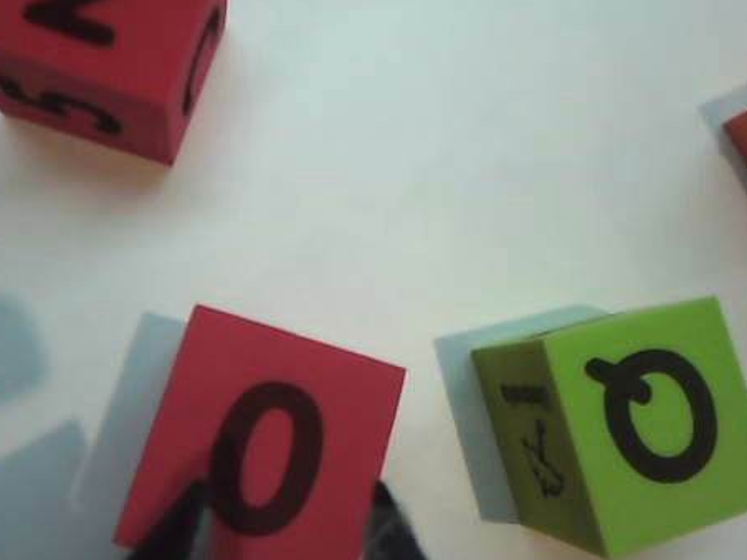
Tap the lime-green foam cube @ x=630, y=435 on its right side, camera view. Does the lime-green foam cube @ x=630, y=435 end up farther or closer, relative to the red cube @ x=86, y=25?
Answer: Closer
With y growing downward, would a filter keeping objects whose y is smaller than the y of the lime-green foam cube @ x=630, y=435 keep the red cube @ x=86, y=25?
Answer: Yes
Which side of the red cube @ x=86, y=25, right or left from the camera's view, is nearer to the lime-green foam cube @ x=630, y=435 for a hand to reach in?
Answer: Right
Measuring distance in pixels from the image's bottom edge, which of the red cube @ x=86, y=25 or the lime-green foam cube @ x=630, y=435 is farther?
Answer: The red cube
